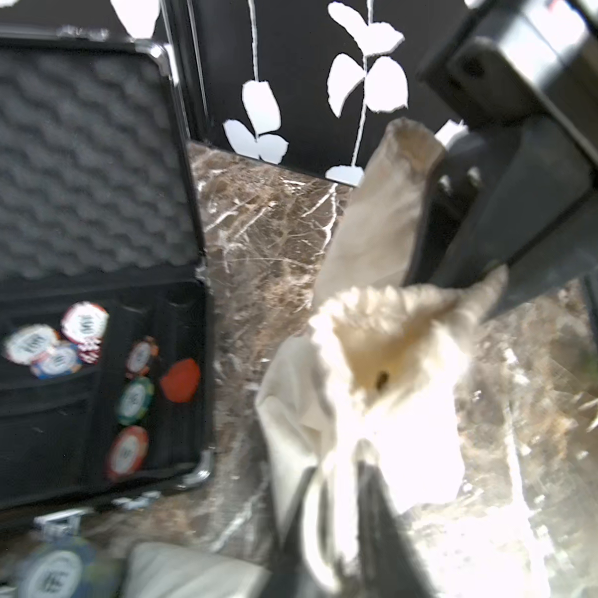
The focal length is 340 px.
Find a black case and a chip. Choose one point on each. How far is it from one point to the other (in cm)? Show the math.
Black case: at (35, 198), depth: about 30.0 cm
Chip: at (138, 393), depth: about 30.3 cm
Offset across the image: about 18.8 cm
Depth offset = 30.3 - 30.0 = 0.3 cm
Distance = sqrt(offset across the image^2 + depth offset^2) = sqrt(18.8^2 + 0.3^2) = 18.8 cm
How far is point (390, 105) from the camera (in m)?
0.581
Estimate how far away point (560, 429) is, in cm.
35.5
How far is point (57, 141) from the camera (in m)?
0.277
